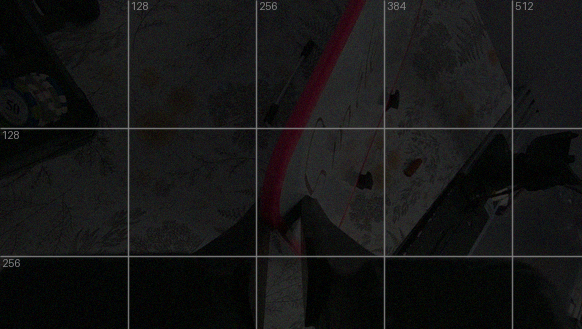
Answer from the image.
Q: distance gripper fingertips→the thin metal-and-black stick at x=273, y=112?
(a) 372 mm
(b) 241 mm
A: (b) 241 mm
